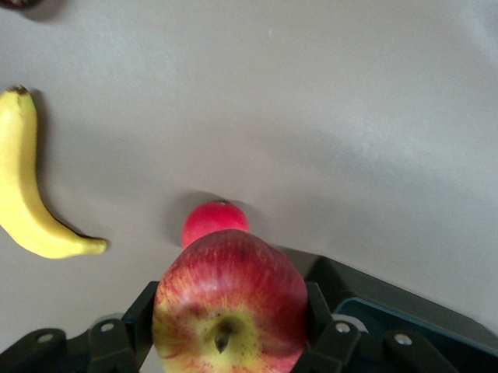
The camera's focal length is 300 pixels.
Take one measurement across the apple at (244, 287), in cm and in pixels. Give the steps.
Physical size: about 6.7 cm
Edges: (157, 287), (306, 287)
Size in pixels = 306 - 157 = 149 px
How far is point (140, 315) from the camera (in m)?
0.125
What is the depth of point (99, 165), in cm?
33.7
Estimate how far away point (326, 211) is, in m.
0.380
